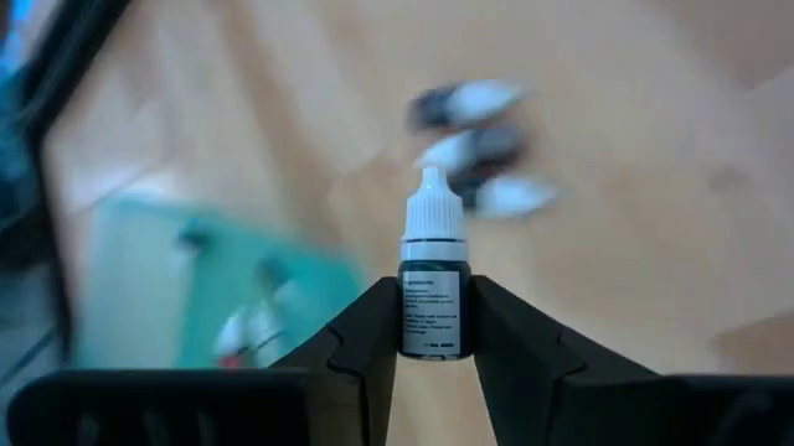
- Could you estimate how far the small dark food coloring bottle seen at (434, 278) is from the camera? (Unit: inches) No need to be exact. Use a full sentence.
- Relative to the camera, the small dark food coloring bottle seen at (434, 278) sits at a depth of 4 in.
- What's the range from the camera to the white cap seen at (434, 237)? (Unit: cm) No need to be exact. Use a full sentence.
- Relative to the camera, the white cap seen at (434, 237) sits at a depth of 10 cm.
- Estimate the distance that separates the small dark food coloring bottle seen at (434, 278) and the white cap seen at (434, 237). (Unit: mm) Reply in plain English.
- Straight-line distance, the small dark food coloring bottle seen at (434, 278) to the white cap seen at (434, 237): 10 mm.
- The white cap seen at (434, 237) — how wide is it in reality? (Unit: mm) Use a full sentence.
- The white cap seen at (434, 237) has a width of 14 mm.
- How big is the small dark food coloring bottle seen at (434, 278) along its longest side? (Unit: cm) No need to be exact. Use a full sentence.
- Tip to tip, the small dark food coloring bottle seen at (434, 278) measures about 5 cm.
